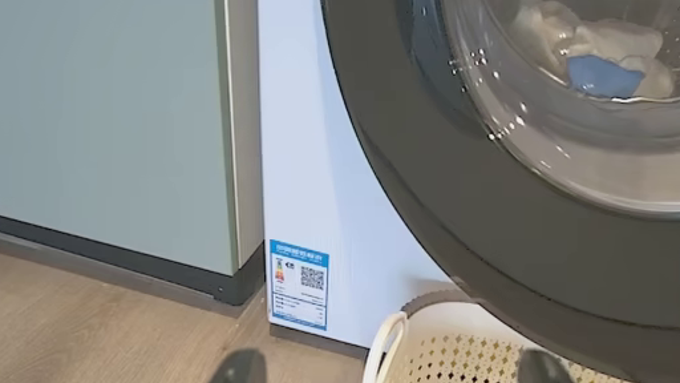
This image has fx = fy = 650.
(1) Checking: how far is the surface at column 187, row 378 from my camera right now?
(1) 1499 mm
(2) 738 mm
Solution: 2
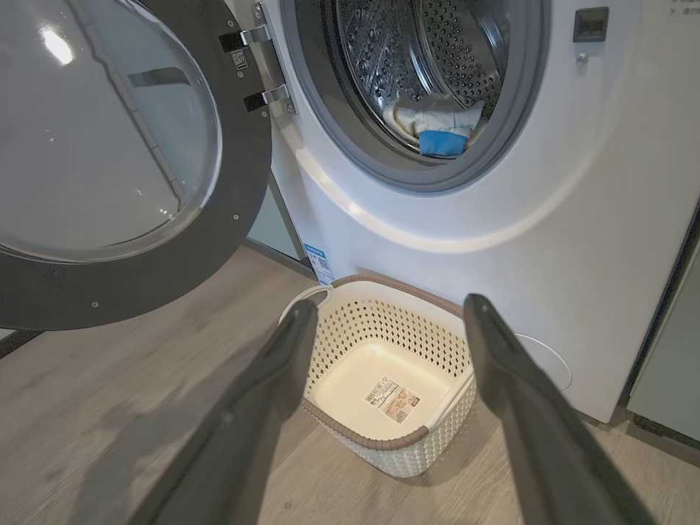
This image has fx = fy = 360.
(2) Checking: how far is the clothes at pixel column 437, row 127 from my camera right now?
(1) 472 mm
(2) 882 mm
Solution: 1
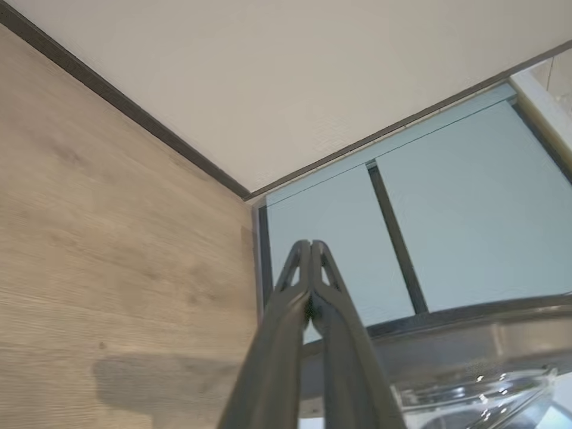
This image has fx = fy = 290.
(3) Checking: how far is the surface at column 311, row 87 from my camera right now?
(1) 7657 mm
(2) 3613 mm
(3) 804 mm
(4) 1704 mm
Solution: 3
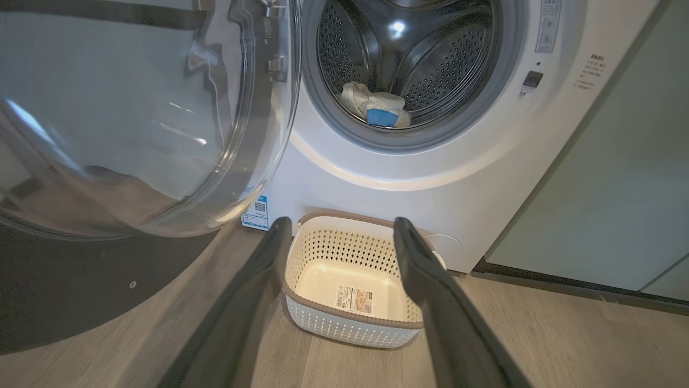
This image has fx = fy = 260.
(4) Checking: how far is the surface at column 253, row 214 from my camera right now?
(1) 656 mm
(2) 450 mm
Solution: 1
